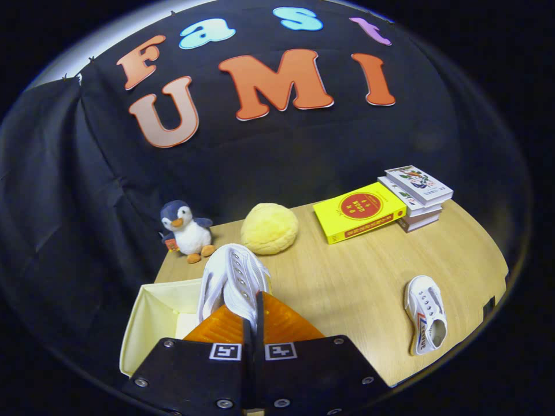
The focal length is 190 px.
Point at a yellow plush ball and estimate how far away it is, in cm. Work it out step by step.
Position in the image: (271, 221)
Edge pixels: (241, 228), (297, 228)
Size in the image = 297 − 241 = 56 px
Actual size ≈ 14.7 cm
Depth = focal length × actual size / size in the image = 190 × 14.7 / 56 = 49.9 cm
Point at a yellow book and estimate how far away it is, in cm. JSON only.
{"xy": [369, 207], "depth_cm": 47.4}
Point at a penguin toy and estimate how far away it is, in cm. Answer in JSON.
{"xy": [191, 233], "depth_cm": 56.0}
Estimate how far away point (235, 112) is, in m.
0.574
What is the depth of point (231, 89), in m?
0.518
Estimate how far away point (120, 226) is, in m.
0.780
